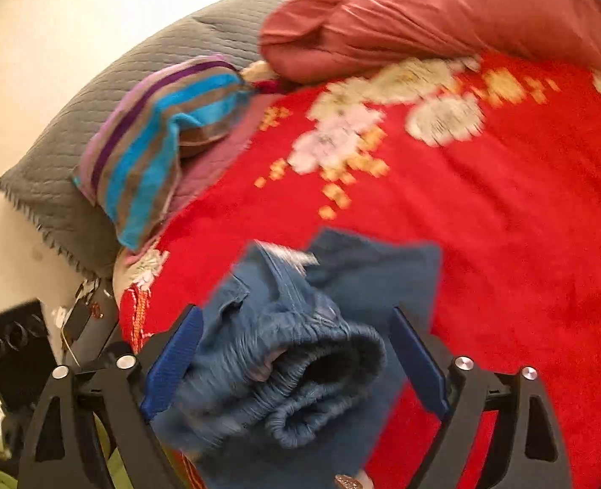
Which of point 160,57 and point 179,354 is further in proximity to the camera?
point 160,57

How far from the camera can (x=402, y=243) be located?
0.665 ft

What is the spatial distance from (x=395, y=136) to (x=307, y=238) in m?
0.172

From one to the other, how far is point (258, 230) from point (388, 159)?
0.184 meters

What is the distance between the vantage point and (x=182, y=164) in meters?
0.632

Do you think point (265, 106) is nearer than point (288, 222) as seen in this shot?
No

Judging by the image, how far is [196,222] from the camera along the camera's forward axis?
486 mm

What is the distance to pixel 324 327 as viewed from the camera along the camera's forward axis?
0.110 meters

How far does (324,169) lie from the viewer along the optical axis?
0.332 m

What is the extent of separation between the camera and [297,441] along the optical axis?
0.361 feet

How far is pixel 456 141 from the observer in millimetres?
232

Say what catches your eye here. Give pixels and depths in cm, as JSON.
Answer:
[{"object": "elastic waistband", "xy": [319, 385], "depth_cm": 12.2}]

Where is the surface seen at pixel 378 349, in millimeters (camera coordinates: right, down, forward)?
(38, 51, 117)

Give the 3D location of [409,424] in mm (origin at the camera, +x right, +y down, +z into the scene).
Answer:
(64, 104, 115)

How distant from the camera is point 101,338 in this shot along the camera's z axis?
66.8 centimetres

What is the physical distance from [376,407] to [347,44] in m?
0.672

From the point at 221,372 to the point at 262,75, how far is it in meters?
0.947

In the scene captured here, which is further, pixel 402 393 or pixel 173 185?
pixel 173 185
